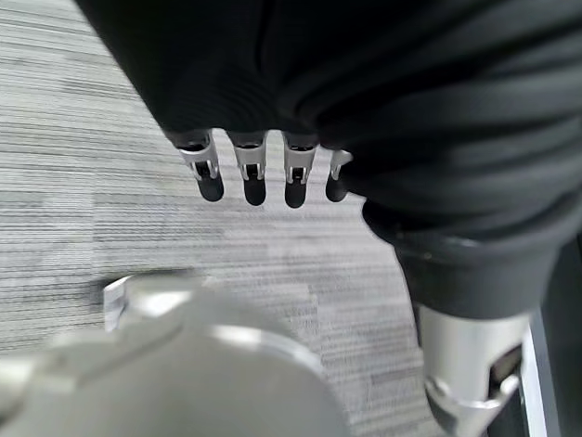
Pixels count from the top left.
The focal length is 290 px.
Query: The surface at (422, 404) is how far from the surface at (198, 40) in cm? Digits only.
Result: 87.8
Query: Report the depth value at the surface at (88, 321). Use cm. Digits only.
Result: 52.3
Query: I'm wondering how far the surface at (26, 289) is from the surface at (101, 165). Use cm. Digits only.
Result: 25.7
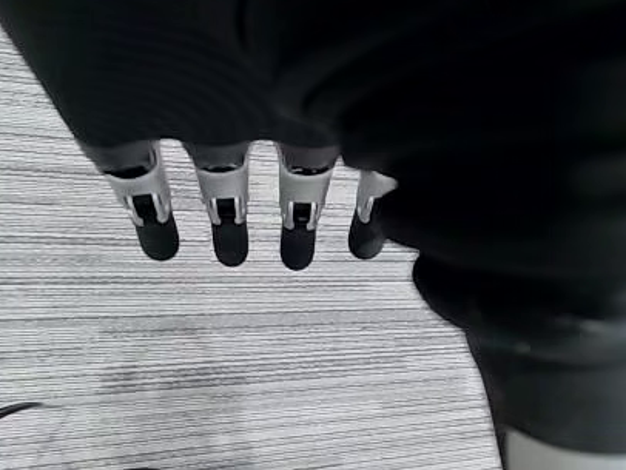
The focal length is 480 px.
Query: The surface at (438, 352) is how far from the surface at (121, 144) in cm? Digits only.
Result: 68.7
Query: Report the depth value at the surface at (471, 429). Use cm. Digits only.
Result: 68.7
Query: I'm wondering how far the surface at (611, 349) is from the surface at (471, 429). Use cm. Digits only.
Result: 74.0
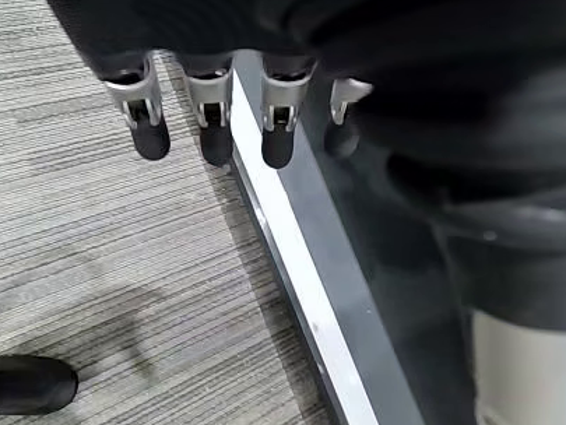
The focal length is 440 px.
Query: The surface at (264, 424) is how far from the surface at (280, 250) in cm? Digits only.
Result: 27.4
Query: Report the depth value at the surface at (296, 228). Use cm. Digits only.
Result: 53.2
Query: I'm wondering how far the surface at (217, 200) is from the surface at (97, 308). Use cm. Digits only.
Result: 22.4
